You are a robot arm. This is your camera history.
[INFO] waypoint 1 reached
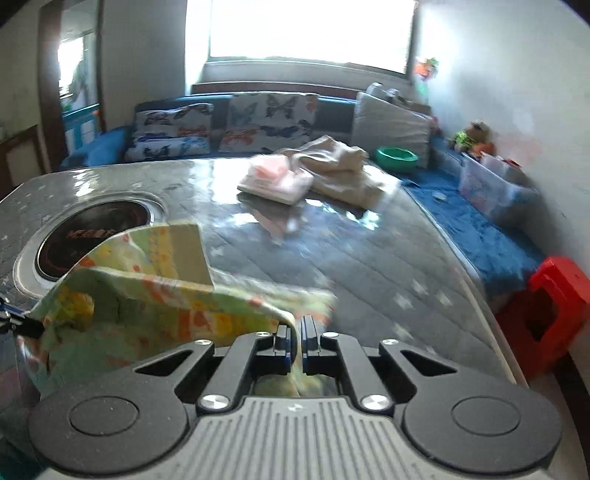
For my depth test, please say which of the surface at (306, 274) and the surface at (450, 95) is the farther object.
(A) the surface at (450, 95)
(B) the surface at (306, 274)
A
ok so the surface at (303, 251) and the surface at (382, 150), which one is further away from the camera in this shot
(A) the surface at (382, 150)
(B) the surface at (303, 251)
A
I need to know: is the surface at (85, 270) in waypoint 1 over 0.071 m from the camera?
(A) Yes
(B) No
A
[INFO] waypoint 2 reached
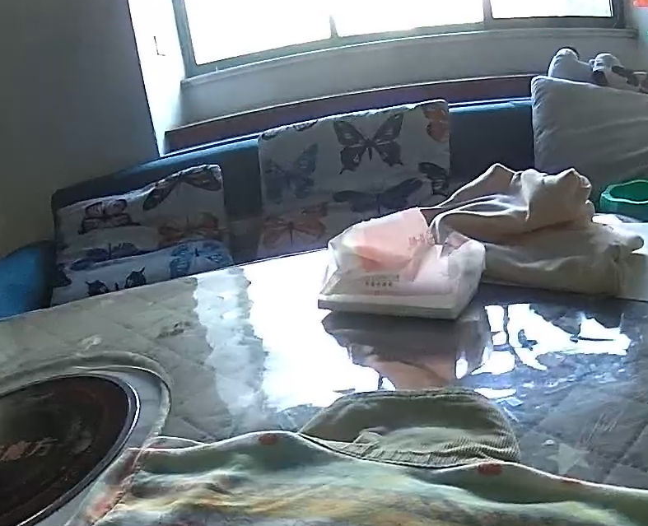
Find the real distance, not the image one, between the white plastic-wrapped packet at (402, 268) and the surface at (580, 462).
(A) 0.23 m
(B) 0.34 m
A
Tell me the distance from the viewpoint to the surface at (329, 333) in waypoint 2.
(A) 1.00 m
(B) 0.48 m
B
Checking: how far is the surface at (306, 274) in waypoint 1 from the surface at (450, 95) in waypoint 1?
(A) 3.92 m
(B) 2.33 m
B
